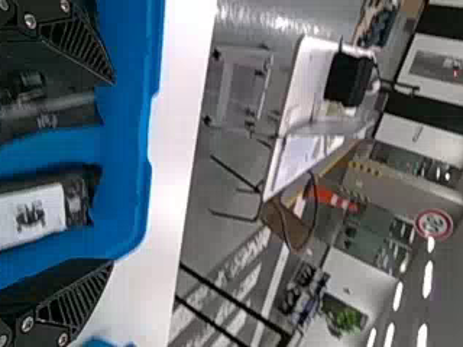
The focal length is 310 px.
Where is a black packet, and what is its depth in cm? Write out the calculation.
Location: (25, 207)
Edges: (31, 175), (41, 237)
Span in the image = sqrt((41 - 31)^2 + (237 - 175)^2) = 63 px
Physical span ≈ 6.6 cm
Depth = focal length * physical span / span in the image = 310 * 6.6 / 63 = 32.5 cm
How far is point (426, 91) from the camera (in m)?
8.151
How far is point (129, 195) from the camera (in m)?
0.386
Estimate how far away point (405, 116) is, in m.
8.734
